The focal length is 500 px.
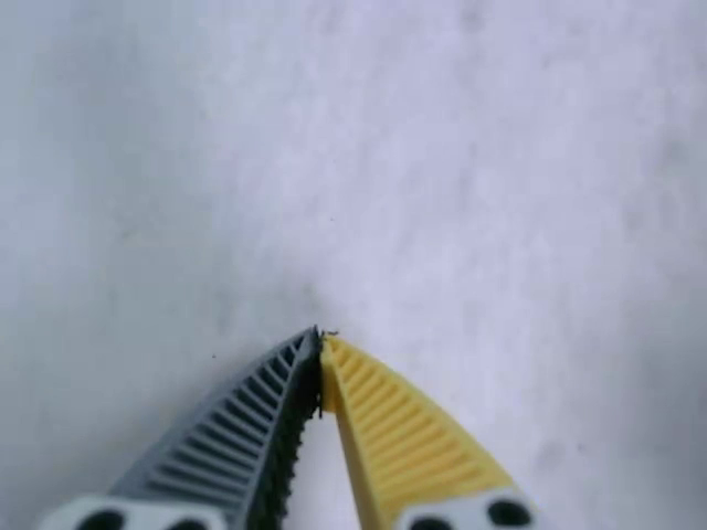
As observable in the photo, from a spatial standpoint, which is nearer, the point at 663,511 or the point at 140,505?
the point at 140,505

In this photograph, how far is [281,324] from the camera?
0.14 meters

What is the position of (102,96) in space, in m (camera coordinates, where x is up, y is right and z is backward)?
(0.051, -0.076, -0.150)

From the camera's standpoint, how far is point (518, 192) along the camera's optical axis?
14.0 centimetres

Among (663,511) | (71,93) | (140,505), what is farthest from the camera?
(71,93)

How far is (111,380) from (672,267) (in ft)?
0.52

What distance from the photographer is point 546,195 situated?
140mm

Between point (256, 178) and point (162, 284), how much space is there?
0.04m

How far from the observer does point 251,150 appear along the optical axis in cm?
14.6

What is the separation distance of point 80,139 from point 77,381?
0.07 m

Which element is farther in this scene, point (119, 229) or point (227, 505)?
point (119, 229)

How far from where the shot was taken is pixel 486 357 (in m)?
0.14

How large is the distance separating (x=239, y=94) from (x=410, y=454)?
11.2cm

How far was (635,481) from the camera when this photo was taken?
0.13 m

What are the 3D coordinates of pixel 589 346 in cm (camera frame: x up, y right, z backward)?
(-2.1, 6.3, -13.5)

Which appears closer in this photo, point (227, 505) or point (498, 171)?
point (227, 505)

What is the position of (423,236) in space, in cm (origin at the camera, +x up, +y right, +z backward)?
(0.8, 1.9, -14.0)

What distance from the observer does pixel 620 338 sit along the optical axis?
0.13 meters

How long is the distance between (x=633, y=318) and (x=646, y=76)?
0.226ft

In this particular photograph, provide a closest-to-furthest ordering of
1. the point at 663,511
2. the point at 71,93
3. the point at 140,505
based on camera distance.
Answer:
1. the point at 140,505
2. the point at 663,511
3. the point at 71,93

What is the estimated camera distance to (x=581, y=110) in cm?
14.2

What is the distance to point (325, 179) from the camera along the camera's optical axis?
144 millimetres

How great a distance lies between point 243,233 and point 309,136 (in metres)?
0.03
